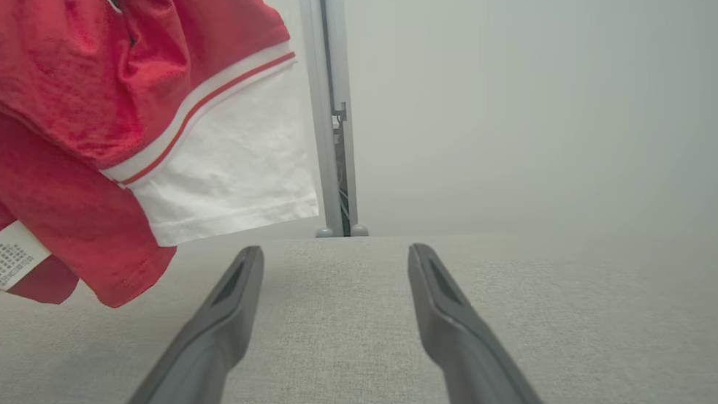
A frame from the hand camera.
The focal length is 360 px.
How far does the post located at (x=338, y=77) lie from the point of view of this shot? The camera is 26.6 inches from the post located at (x=338, y=77).
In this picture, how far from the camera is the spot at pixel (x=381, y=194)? Looks like 29.5 inches.
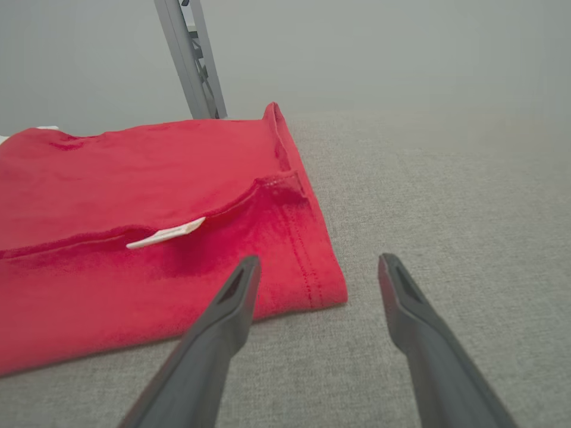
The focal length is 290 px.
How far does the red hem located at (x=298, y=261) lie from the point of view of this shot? The camera is 5.7 inches from the red hem located at (x=298, y=261).
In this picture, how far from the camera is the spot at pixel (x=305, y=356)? Looks like 4.6 inches.
